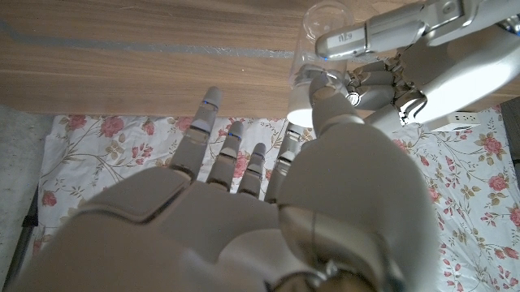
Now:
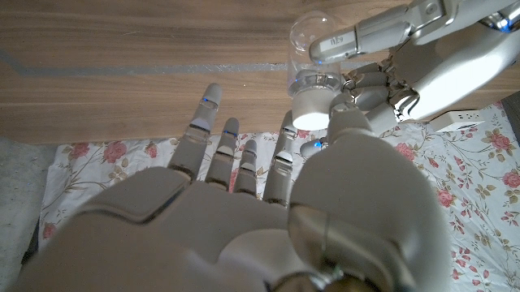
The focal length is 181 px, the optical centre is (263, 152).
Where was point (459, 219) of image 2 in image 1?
[441, 216]
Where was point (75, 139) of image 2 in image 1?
[72, 111]
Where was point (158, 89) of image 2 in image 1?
[156, 67]
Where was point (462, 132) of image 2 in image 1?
[457, 133]
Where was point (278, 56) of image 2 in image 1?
[278, 43]
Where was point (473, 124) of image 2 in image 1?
[468, 126]
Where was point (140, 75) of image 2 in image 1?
[137, 52]
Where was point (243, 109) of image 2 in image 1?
[241, 93]
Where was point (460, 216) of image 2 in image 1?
[442, 214]
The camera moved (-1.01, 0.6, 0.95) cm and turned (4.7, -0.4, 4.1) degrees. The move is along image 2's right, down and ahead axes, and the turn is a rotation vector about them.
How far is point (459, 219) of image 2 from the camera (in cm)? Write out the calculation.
Same point in image 1: (441, 216)
Lens distortion: small
Corrected for the turn = (441, 216) rotated by (-4.7, 0.4, -4.1) degrees = (454, 220)
Disparity in x = 454 - 459 = -5 px, too small to triangulate
Depth by eye ≈ 59.7 cm
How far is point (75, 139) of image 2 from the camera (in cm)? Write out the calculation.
Same point in image 1: (72, 111)
Lens distortion: small
Corrected for the turn = (72, 111) rotated by (-4.7, 0.4, -4.1) degrees = (75, 140)
Disparity in y = 140 - 139 = 1 px, too small to triangulate
Depth by eye ≈ 48.8 cm
